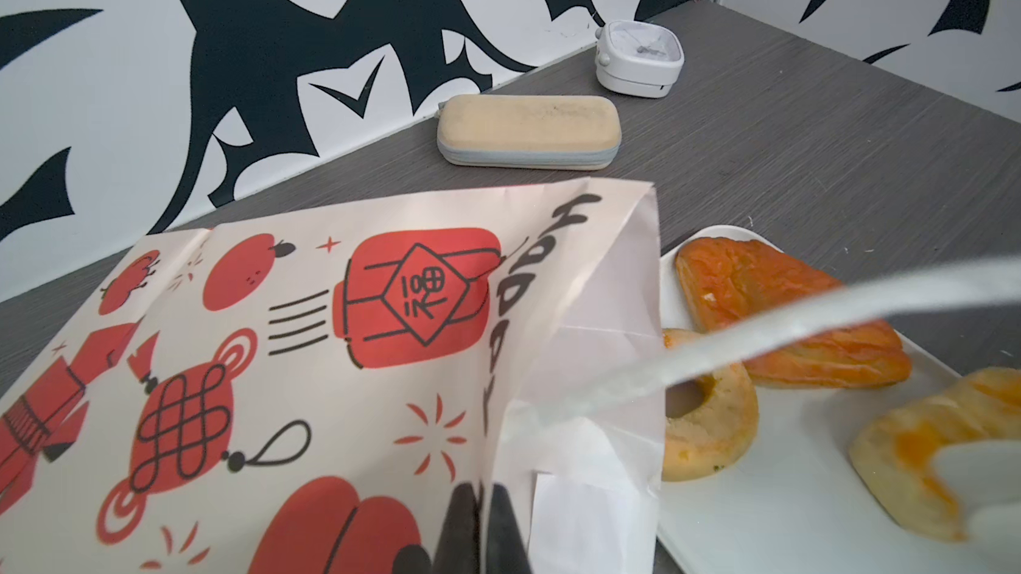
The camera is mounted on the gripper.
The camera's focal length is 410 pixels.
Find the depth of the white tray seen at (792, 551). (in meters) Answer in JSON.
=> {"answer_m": 0.222}
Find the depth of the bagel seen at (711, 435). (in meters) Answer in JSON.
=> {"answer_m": 0.227}
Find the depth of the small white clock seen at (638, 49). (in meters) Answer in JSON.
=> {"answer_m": 0.466}
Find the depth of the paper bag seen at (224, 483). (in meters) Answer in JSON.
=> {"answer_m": 0.134}
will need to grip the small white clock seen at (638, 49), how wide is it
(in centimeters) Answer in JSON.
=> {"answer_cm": 9.3}
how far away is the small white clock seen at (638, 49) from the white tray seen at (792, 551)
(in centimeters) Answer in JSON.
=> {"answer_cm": 45.5}
